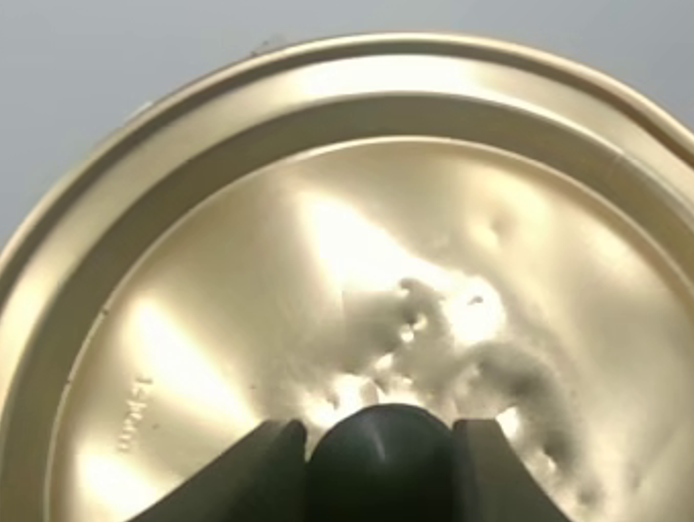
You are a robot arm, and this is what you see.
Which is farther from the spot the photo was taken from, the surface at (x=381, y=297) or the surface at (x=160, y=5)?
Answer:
surface at (x=160, y=5)
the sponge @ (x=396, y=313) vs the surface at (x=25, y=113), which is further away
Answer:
not in this picture
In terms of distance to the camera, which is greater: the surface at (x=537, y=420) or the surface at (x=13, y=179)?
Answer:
surface at (x=13, y=179)
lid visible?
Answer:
yes
